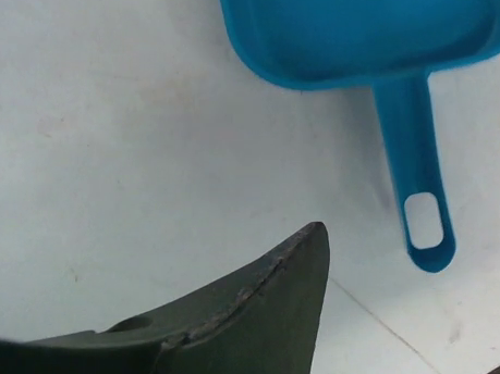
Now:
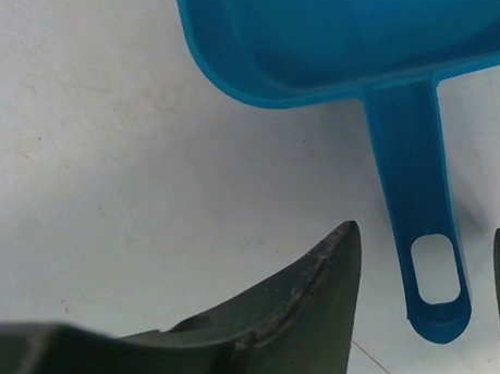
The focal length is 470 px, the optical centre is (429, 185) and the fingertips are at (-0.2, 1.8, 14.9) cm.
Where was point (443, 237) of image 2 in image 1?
[430, 194]
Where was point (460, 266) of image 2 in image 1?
[444, 218]
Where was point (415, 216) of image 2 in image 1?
[408, 179]
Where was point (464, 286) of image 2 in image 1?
[448, 233]
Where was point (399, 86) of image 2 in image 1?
[399, 77]
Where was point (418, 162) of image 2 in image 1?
[413, 135]
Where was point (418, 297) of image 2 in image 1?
[410, 243]
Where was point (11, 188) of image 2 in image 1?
[28, 165]
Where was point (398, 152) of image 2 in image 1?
[398, 131]
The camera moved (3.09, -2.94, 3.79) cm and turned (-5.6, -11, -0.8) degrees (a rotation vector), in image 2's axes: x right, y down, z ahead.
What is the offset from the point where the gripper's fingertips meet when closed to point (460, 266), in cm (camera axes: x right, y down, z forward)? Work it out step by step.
Match in image 1: (444, 218)
Lens distortion: small
Corrected for the turn = (444, 218) rotated by (5.6, 11, 0.8) degrees = (536, 173)
Shift in y = 173 - 266 = -93 px
Pixels from centre = 173 - 185 = -12 px
Depth = (focal length * move down - pixels from centre * move ahead) / shift = (470 * (-2.94) - (-12) * 3.79) / (-93) = (-1381.8 - (-45.48)) / (-93) = -1336.32 / (-93) = 14.4 cm
Right of the camera = (x - centre x) * depth / focal length = (460 - 429) * 14.4 / 470 = 0.9 cm
Down from the camera = (y - centre y) * depth / focal length = (266 - 185) * 14.4 / 470 = 2.5 cm
From the fingertips = (right, down, depth) - fingertips = (0.9, 2.5, 14.4) - (-0.2, 1.8, 14.9) = (1.1, 0.7, -0.5) cm
Between the fingers? yes
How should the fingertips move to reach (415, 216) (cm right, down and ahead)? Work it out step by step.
Match in image 1: (408, 179)
Lens distortion: small
Corrected for the turn = (408, 179) rotated by (5.6, 11, 0.8) degrees = (499, 133)
Shift in x = 499 - 415 = 84 px
Pixels from centre = 499 - 429 = 70 px
Depth = (focal length * move right - pixels from centre * move ahead) / shift = (470 * 3.09 - 70 * 3.79) / 84 = (1452.3 - 265.3) / 84 = 1187 / 84 = 14.1 cm
Right of the camera = (x - centre x) * depth / focal length = (415 - 429) * 14.1 / 470 = -0.4 cm
Down from the camera = (y - centre y) * depth / focal length = (216 - 185) * 14.1 / 470 = 0.9 cm
From the fingertips = (right, down, depth) - fingertips = (-0.4, 0.9, 14.1) - (-0.2, 1.8, 14.9) = (-0.2, -0.9, -0.8) cm
Between the fingers? maybe
